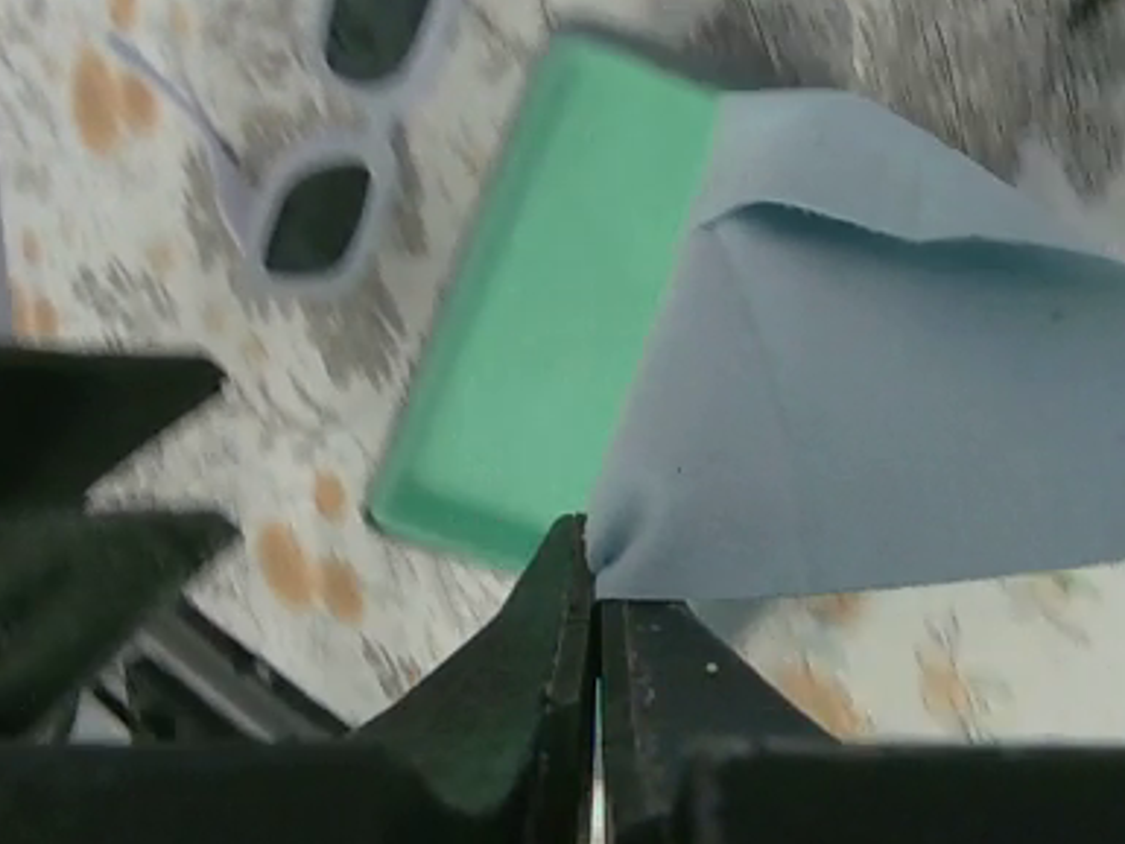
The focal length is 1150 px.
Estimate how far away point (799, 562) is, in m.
0.128
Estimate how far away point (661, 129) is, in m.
0.254
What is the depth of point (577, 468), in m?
0.321
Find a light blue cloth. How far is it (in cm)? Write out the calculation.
Position in the image: (904, 384)
Edge pixels: (915, 129), (933, 582)
Span in pixels = sqrt((933 - 915)**2 + (582 - 129)**2) = 453 px
Actual span ~ 5.8 cm
Distance from the camera = focal length * actual span / span in pixels = 1150 * 5.8 / 453 = 14.7 cm
